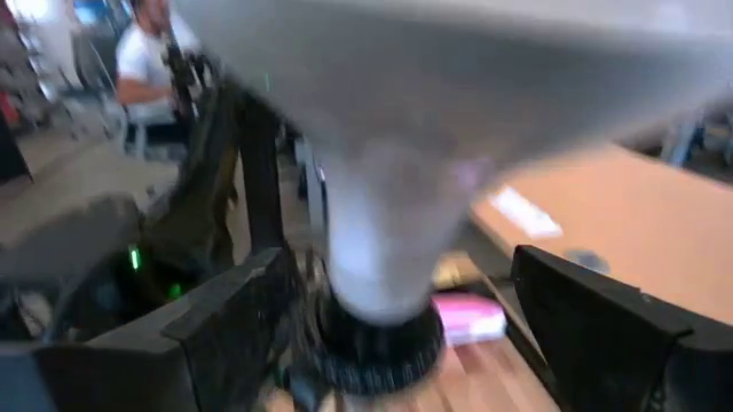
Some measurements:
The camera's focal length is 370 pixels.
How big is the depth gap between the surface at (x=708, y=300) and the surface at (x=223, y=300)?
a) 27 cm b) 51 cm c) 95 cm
b
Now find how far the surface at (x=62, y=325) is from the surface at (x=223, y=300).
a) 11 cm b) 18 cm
b
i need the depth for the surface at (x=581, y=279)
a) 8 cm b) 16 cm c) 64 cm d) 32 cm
a
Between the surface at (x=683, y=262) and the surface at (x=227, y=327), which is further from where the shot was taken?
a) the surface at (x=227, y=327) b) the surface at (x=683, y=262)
b
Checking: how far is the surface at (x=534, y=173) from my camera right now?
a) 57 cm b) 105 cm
b
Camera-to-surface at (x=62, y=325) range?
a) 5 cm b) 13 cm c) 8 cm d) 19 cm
d
